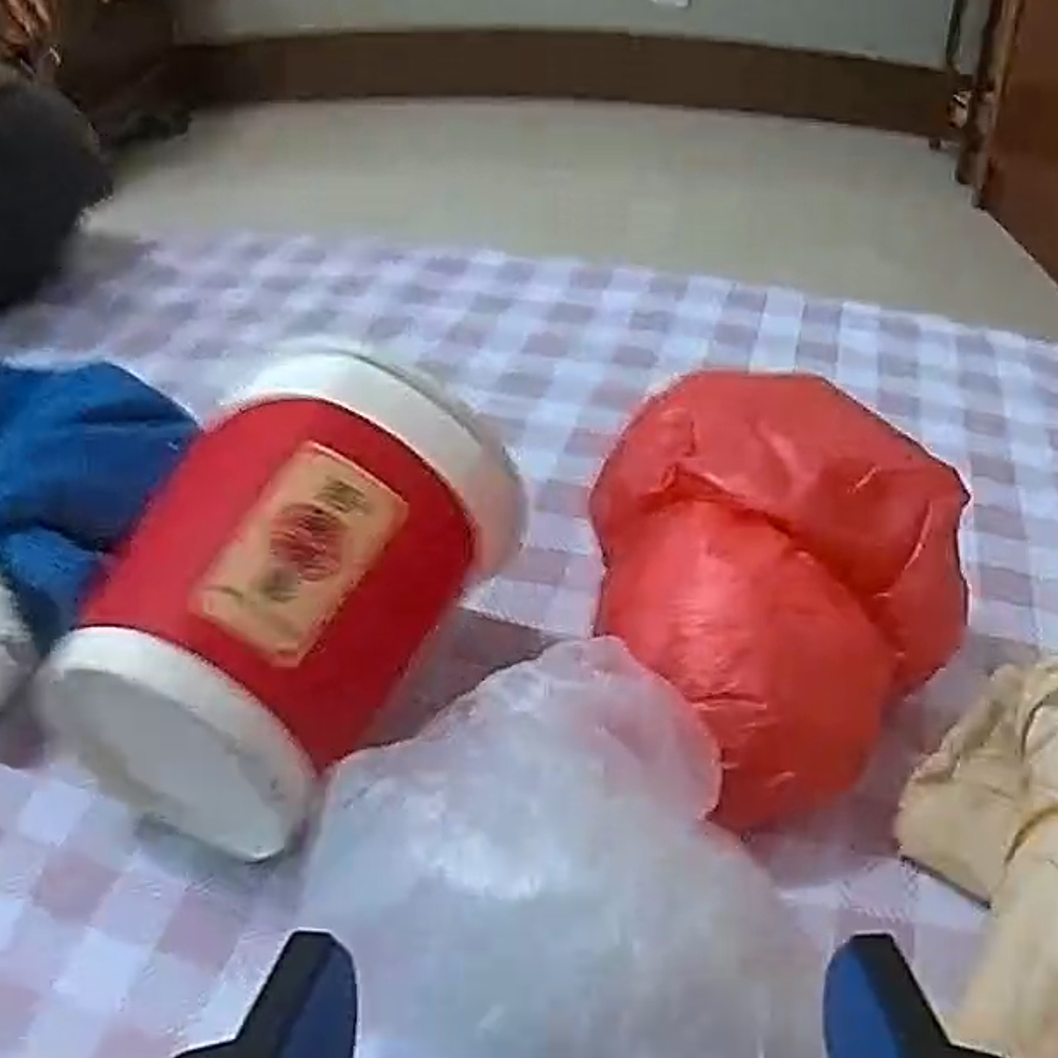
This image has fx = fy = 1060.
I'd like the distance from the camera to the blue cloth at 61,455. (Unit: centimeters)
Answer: about 21 centimeters
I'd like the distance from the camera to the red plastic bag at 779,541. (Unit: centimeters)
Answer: about 19 centimeters
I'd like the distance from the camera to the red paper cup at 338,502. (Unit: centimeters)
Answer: about 18 centimeters
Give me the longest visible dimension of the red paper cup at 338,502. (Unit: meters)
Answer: about 0.10 meters
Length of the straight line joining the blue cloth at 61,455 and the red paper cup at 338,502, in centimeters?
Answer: about 8 centimeters
